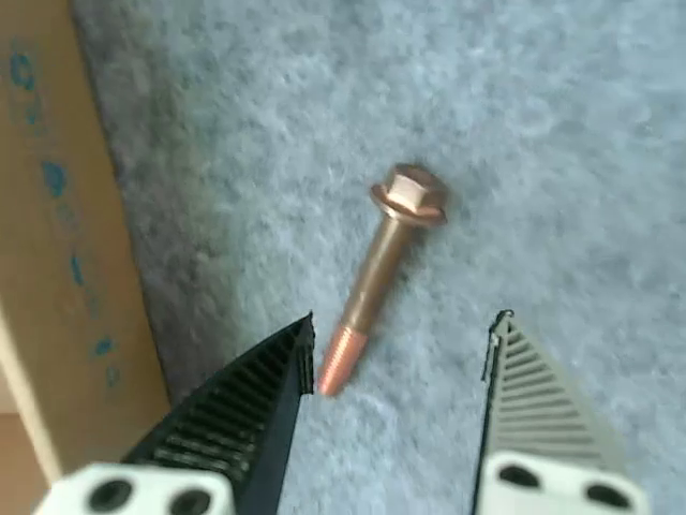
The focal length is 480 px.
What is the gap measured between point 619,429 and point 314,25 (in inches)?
5.88

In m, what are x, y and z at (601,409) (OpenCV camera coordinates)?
(0.080, 0.047, 0.151)

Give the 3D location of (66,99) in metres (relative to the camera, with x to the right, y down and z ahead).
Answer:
(-0.067, -0.038, 0.119)

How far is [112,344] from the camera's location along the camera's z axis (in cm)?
13.4

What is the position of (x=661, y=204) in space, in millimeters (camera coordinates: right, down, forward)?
(83, -14, 126)

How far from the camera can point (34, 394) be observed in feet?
0.345

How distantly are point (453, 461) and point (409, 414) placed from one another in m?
0.024

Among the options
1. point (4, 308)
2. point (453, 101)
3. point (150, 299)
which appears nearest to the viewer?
point (4, 308)

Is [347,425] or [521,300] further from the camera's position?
[347,425]

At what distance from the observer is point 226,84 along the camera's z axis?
12.6 centimetres

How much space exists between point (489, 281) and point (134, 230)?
105mm

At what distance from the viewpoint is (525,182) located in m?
0.128

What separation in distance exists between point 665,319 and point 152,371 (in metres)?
0.155

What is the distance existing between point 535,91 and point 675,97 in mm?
33

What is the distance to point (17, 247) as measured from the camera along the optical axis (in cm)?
10.1

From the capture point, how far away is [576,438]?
77mm

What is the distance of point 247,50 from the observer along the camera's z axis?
0.401ft

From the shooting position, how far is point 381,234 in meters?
0.132

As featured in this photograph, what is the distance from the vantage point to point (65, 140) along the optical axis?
0.118 meters

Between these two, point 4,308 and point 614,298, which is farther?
point 614,298

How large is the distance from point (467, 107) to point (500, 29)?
19 millimetres

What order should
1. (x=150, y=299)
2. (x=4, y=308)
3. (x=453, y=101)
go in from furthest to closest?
(x=150, y=299)
(x=453, y=101)
(x=4, y=308)
